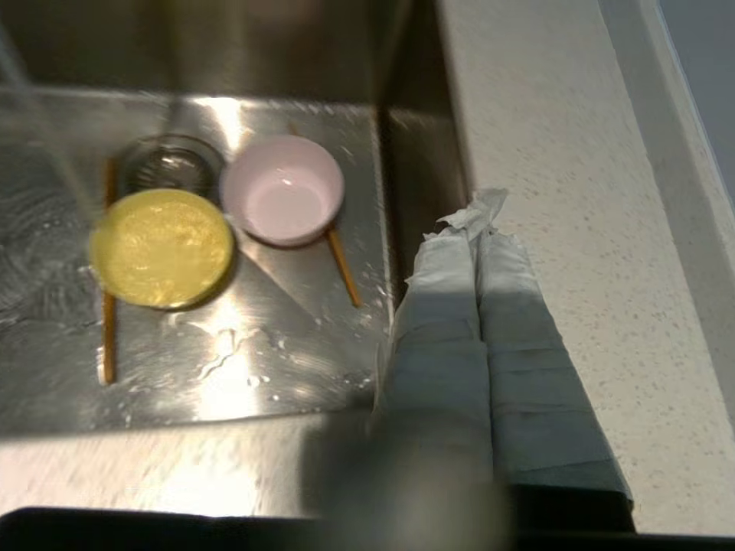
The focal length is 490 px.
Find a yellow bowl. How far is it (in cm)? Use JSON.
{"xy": [162, 236], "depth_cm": 46.6}
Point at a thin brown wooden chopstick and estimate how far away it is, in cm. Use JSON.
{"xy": [108, 362], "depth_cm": 45.0}
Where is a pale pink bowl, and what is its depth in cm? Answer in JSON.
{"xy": [282, 186], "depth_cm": 53.5}
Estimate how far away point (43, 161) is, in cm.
49.8
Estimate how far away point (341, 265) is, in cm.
53.4
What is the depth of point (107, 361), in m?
0.45
